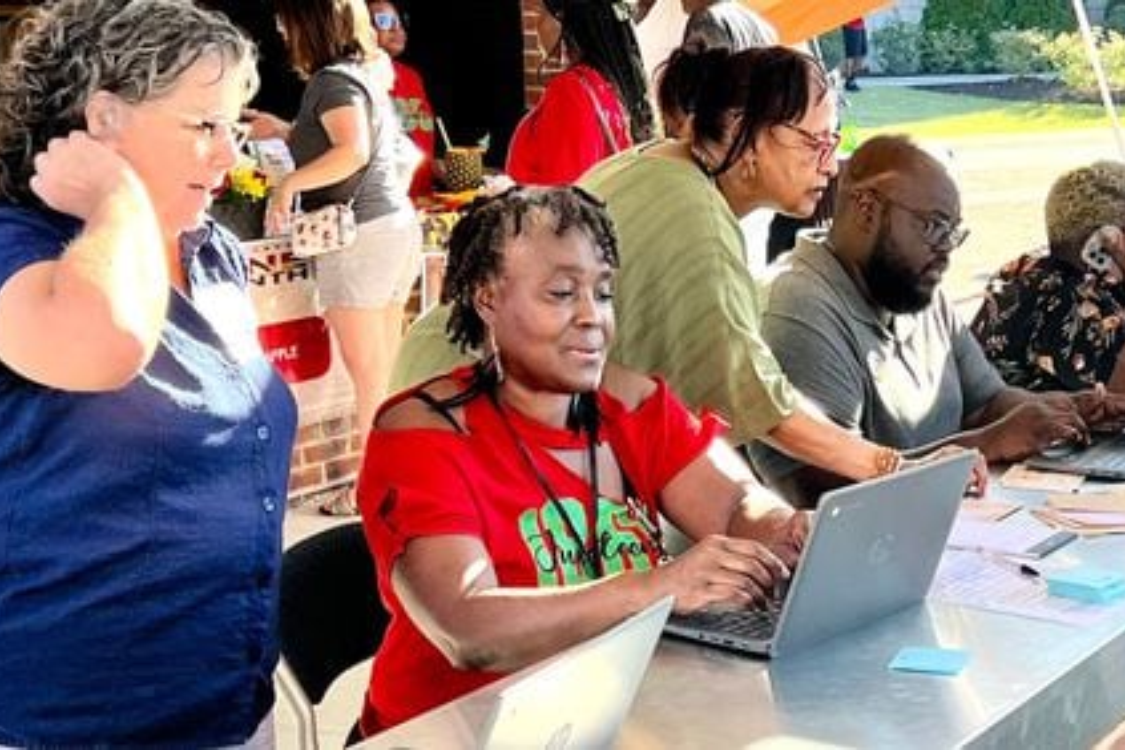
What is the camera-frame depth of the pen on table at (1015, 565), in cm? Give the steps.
Edges: (981, 552), (1042, 576)
Actual span across the line of sight ≈ 7.6 cm
Span in pixels = √((1042 − 981)² + (576 − 552)²) = 66 px
Focal length ≈ 1670 px
Distance = focal length × actual span / span in pixels = 1670 × 7.6 / 66 = 192.3 cm
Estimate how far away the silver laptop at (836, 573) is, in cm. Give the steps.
Edges: (666, 631), (957, 514)
Actual span across the line of sight ≈ 31.2 cm
Span in pixels = √((957 − 666)² + (631 − 514)²) = 314 px
Distance = focal length × actual span / span in pixels = 1670 × 31.2 / 314 = 165.9 cm
